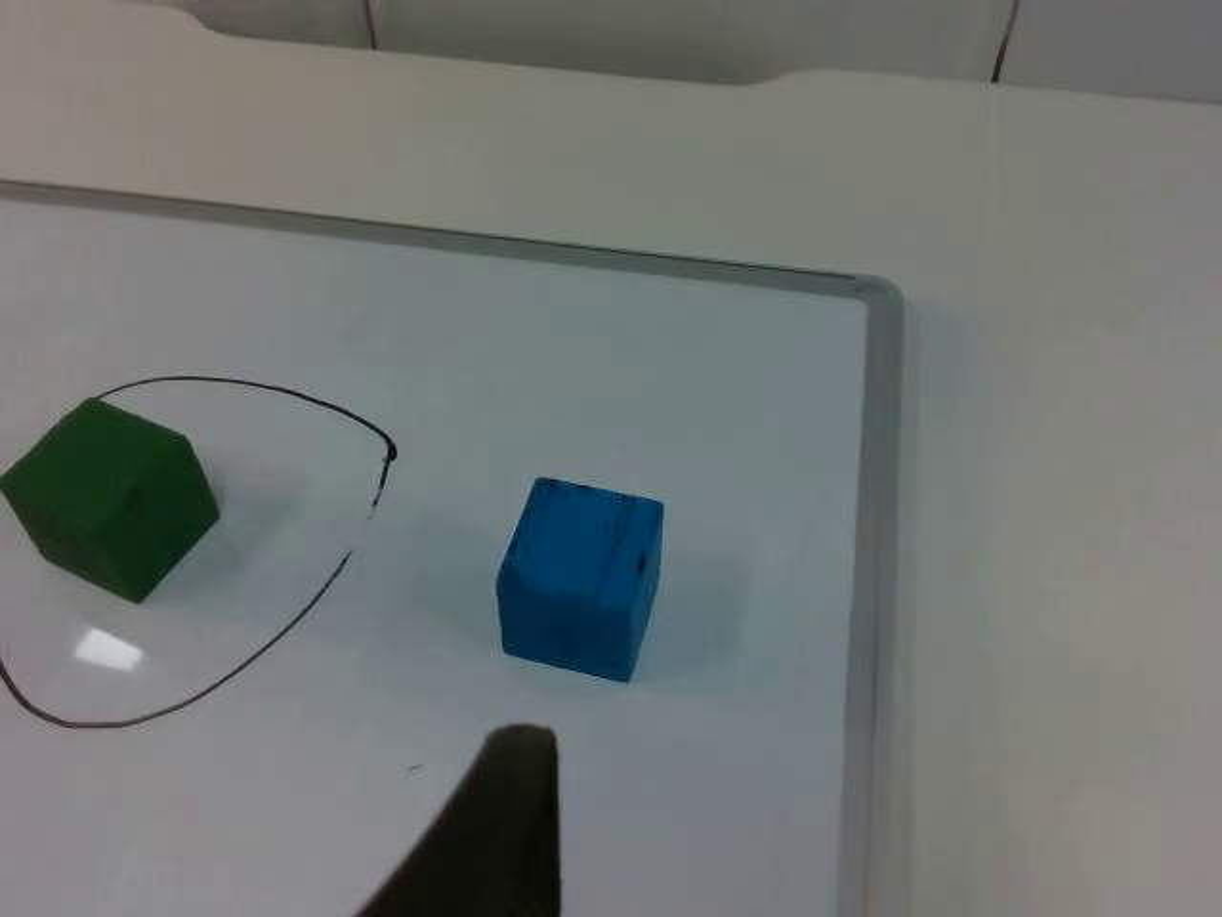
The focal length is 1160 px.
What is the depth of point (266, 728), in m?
0.414
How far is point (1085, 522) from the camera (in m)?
0.470
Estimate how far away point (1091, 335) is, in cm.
54.1
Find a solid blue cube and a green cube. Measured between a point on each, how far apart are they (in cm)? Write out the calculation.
Solid blue cube: at (583, 579), depth ≈ 39.3 cm
Green cube: at (107, 497), depth ≈ 41.8 cm
Difference across the image ≈ 17.2 cm
Depth difference = 41.8 − 39.3 = 2.5 cm
Total distance = √(difference across the image² + depth difference²) = √(17.2² + 2.5²) = 17.4 cm
